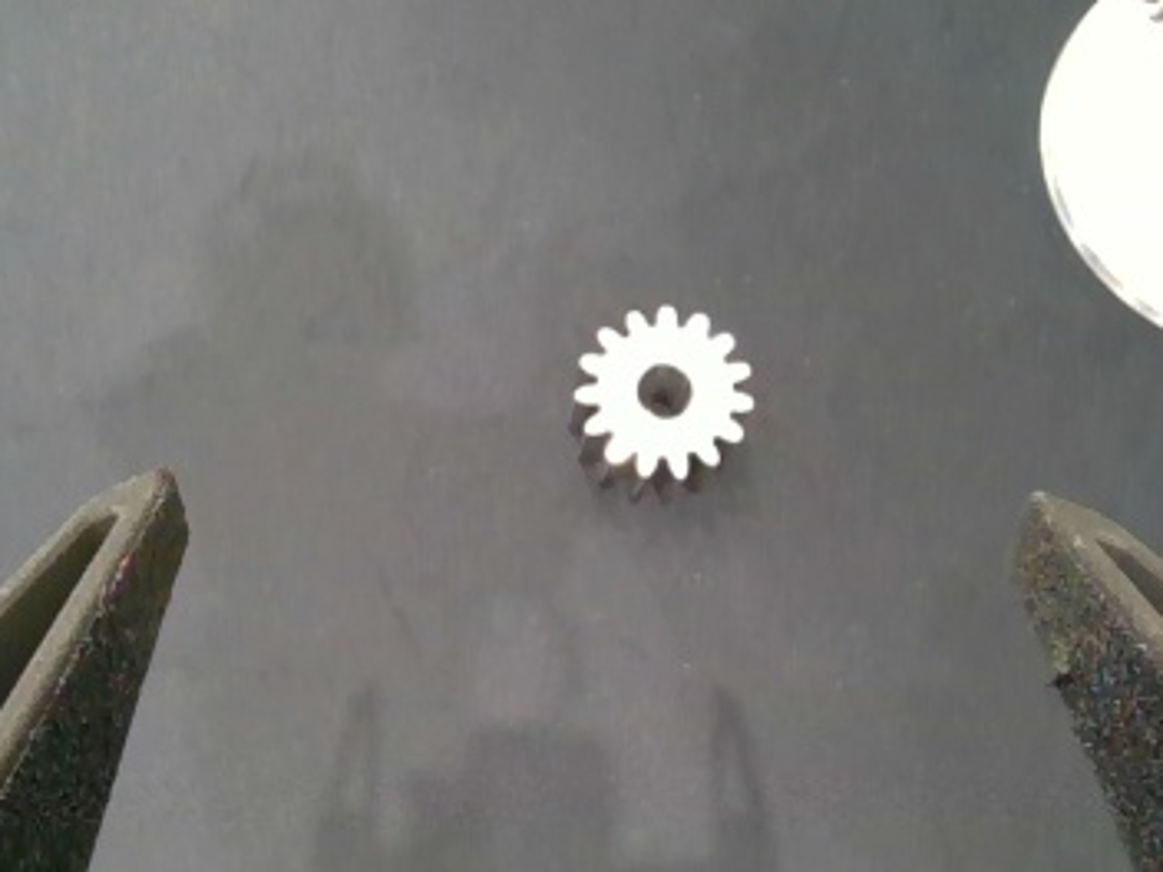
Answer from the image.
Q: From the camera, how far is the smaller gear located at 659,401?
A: 12.7 in
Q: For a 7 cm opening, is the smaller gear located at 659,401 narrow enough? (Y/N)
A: Y
